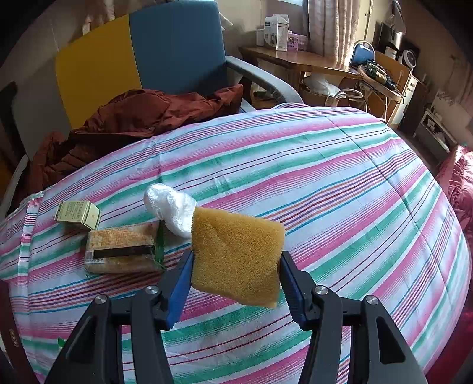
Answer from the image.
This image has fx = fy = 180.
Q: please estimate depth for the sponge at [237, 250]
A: The sponge at [237, 250] sits about 11.1 centimetres away.
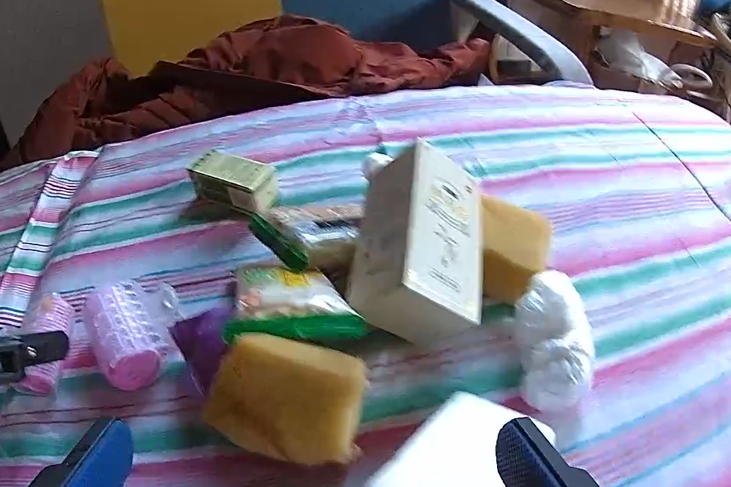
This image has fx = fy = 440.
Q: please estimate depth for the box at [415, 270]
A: The box at [415, 270] sits about 19.5 centimetres away.
